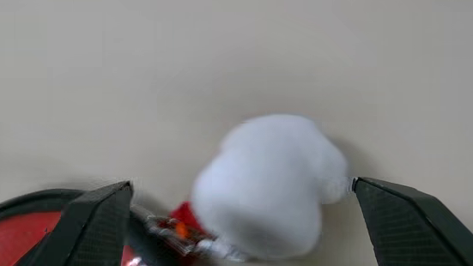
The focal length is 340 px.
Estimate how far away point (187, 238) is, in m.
0.151
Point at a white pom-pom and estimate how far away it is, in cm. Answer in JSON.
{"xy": [268, 186], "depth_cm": 12.7}
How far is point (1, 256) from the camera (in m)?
0.176
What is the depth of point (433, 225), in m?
0.070
